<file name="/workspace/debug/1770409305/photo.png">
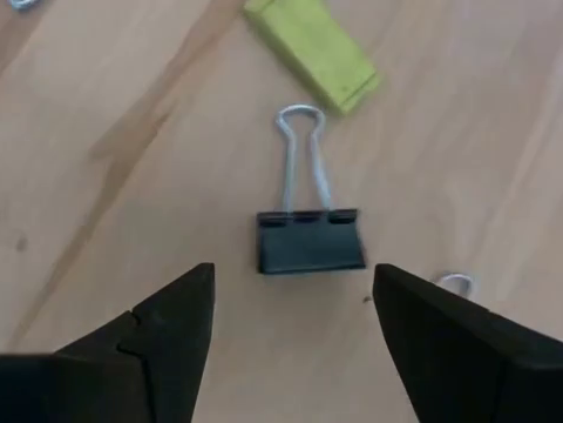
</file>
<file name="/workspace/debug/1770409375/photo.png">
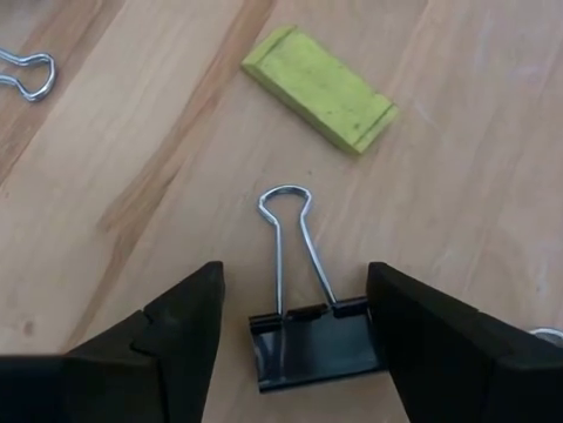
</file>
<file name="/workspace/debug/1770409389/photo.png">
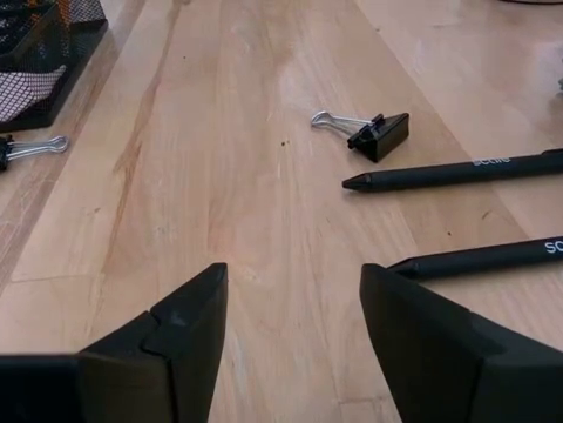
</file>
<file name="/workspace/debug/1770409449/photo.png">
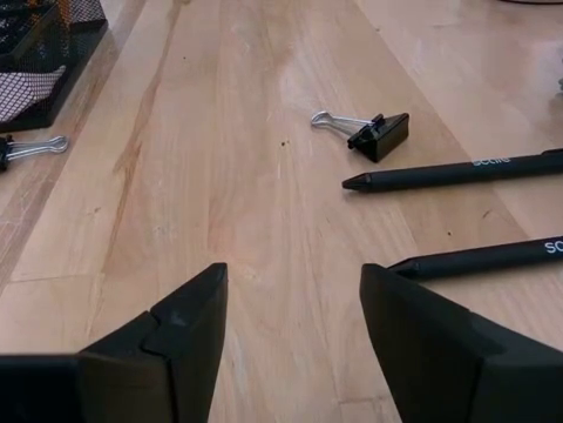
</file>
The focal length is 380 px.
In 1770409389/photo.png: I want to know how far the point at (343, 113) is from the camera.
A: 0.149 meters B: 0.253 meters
B
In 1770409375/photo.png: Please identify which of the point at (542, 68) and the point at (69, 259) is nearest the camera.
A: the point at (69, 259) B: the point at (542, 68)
A
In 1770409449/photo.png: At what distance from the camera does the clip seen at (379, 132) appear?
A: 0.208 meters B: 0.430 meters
A
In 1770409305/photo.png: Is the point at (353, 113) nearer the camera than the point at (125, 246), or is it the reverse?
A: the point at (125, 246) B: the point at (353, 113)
A
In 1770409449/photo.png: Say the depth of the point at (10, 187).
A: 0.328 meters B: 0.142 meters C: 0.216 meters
C
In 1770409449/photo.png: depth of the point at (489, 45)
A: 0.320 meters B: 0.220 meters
A
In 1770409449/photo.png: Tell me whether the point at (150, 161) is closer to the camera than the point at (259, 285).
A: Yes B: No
B
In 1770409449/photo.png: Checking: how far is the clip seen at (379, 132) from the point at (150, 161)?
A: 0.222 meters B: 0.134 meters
B
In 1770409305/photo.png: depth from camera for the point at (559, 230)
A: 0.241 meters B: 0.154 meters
B
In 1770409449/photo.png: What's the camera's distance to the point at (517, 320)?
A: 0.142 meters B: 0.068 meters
A
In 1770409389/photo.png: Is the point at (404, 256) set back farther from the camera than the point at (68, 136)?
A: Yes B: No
B
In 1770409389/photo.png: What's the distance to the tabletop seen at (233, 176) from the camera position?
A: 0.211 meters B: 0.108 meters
A
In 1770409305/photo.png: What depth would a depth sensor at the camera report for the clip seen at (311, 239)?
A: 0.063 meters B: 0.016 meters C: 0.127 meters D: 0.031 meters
C
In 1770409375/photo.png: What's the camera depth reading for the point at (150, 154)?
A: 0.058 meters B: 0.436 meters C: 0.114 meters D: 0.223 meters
C
